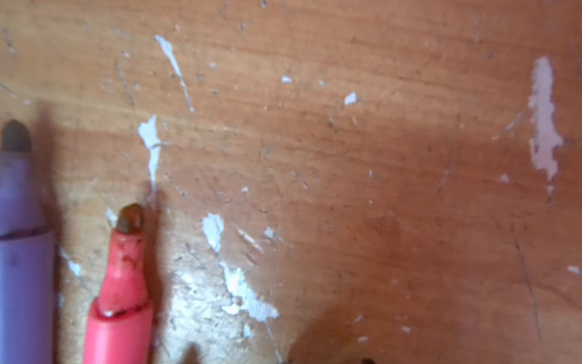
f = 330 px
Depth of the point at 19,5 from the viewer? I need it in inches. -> approx. 3.7 inches
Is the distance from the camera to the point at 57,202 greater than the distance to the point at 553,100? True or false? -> true
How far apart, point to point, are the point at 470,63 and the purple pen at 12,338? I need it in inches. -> approx. 5.2 inches
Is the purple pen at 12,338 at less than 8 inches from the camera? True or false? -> true
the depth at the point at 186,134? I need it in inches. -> approx. 3.6 inches
